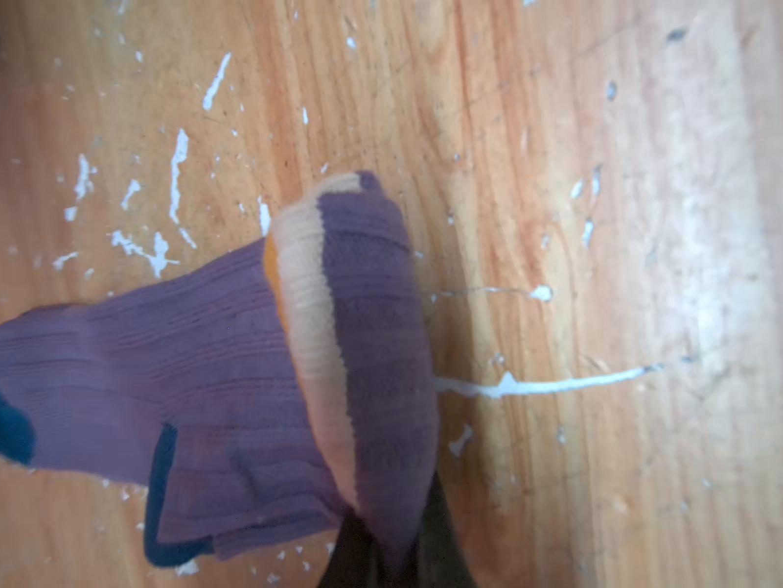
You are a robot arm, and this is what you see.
How far is it from the fingertips to the sock seen at (239, 386)? Use centimetres. Roughly is fine.
Answer:
6
